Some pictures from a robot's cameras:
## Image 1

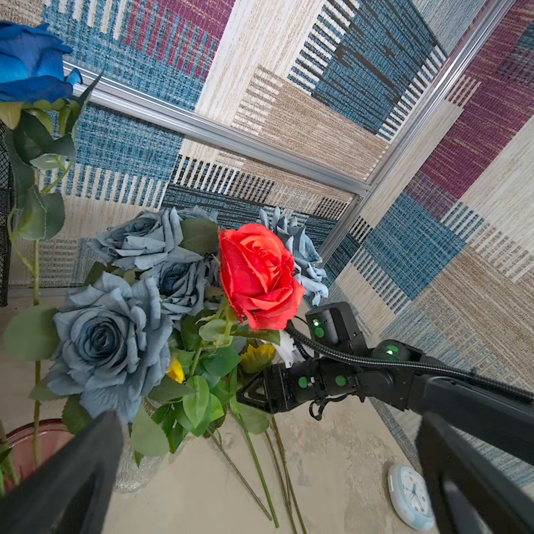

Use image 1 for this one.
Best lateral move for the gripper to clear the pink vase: right.
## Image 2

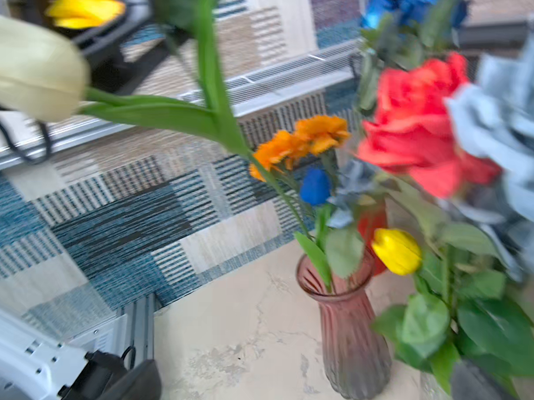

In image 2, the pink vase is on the right.
